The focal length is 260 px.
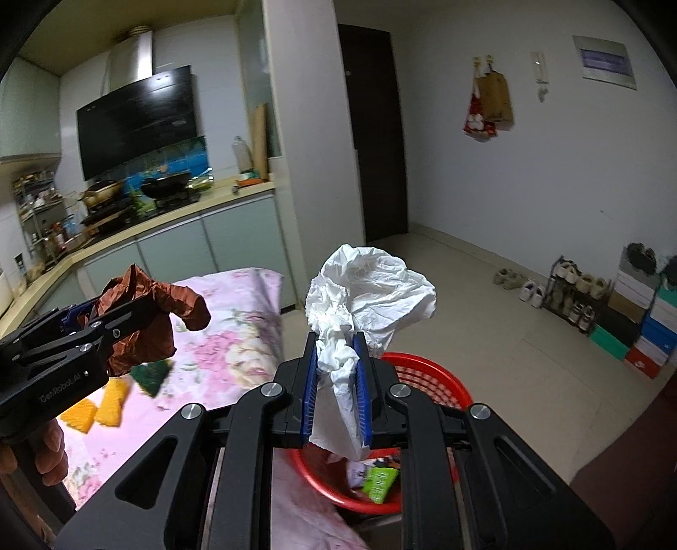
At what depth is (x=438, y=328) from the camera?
1.27 meters

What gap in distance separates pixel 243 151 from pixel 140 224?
32.07 inches

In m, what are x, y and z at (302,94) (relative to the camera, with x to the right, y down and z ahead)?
(-0.134, -0.725, 0.836)

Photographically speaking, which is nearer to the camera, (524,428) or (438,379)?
(438,379)

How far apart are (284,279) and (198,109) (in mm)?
1266

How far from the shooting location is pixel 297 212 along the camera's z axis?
3.428 ft

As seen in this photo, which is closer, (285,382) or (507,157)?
(285,382)

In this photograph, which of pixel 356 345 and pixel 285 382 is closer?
pixel 285 382

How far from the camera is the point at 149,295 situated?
5.16 inches

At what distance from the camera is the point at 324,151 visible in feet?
3.23

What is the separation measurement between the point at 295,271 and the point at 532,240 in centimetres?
155.2

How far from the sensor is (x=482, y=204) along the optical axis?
167.8 centimetres

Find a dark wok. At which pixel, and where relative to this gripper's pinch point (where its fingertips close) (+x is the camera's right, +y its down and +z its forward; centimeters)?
(165, 183), offset (-87.8, -52.3, 93.7)

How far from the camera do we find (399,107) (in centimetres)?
191.5

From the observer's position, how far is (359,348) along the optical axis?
0.10 m

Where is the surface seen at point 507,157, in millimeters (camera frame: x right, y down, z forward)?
(1136, -797, 1313)

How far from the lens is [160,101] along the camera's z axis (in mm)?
1024

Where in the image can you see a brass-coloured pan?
[102, 191]

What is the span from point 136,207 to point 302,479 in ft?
6.01
